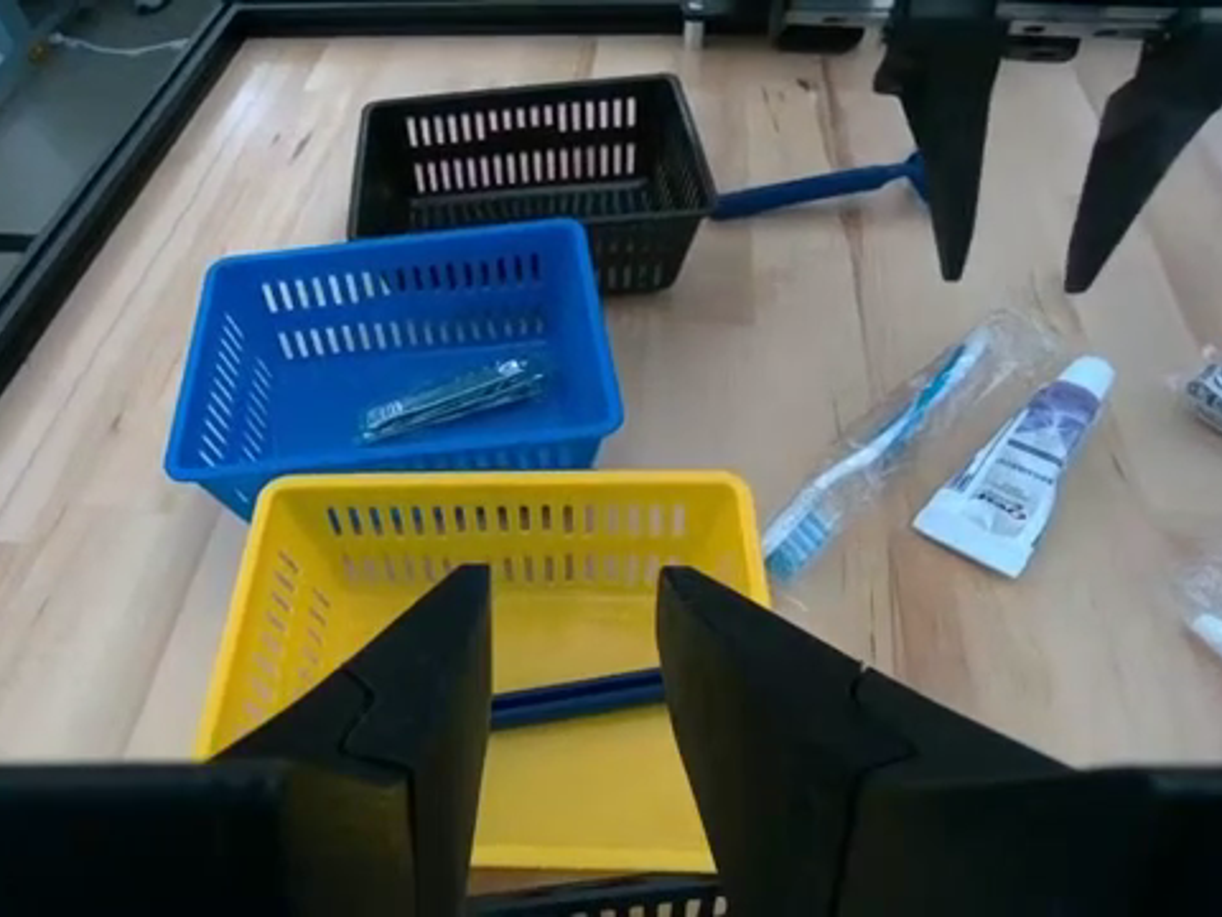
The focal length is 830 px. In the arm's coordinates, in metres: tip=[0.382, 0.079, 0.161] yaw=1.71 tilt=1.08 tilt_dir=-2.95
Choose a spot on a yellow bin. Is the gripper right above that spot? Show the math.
Yellow bin: at (523, 648)
Going straight down, the gripper lands at: (591, 863)
Error right in the image ≈ -0.019 m
Error up in the image ≈ 0.082 m
Image right, in the arm's axes = (cos(yaw), sin(yaw)) = (cos(1.71), sin(1.71)) = (-0.139, 0.990)
Image up, in the arm's axes = (-sin(yaw), cos(yaw)) = (-0.990, -0.139)
Move = error right × image right + error up × image up = -0.019 × (-0.139, 0.990) + 0.082 × (-0.990, -0.139) = (-0.079, -0.030) m
Target = tip + move = (0.382, 0.079) + (-0.079, -0.030) = (0.303, 0.049) m
Length of the move = √((-0.079)² + (-0.030)²) = 0.085 m
Lined up (within 0.02 m)? 0.085 ≥ 0.02, so no
